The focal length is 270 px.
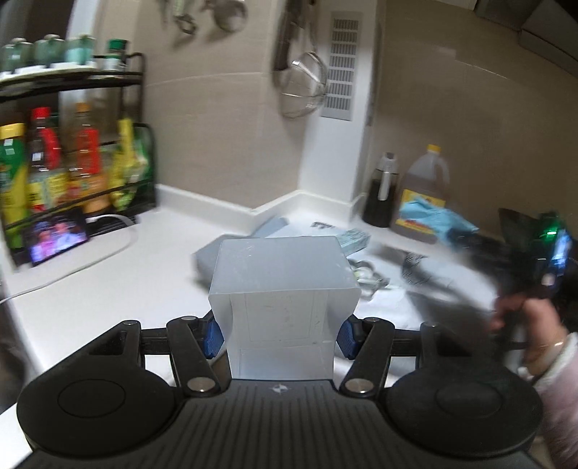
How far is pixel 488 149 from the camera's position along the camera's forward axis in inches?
21.27

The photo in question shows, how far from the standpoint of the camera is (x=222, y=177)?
0.559 m

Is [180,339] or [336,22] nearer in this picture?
[180,339]

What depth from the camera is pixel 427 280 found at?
449 millimetres

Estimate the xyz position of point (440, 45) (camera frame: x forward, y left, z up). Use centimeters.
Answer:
(48.9, -41.6, 53.4)

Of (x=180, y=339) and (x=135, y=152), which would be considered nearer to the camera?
(x=180, y=339)

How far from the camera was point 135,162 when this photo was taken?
52.9 cm

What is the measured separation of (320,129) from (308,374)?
637 mm

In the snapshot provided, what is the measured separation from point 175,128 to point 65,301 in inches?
18.00

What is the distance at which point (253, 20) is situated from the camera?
0.387m

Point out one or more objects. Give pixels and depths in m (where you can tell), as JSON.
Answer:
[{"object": "translucent white plastic box", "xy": [285, 285], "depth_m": 0.099}, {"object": "white counter", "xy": [119, 281], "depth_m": 0.371}, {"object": "small lit screen", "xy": [58, 238], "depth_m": 0.390}, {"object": "grey-blue sheet", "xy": [267, 231]}]

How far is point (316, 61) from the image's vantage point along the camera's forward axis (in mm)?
469

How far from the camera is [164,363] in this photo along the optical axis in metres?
0.257

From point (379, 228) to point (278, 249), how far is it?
24.61 inches

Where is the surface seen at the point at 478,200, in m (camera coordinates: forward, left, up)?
(0.605, -0.532, 0.119)

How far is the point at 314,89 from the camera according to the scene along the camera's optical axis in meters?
0.517

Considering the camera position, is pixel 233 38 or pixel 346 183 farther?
pixel 346 183

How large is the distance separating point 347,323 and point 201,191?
1.840 ft
